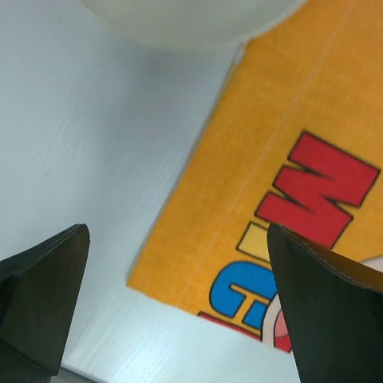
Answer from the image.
Operator: Depth of the pale plate at (186, 16) from the viewer in mm? No need to be exact.
Robot: 206
Operator: side-to-side offset of the pale plate at (186, 16) from fingertips
Give it in mm. No need to be exact.
Robot: 6 right
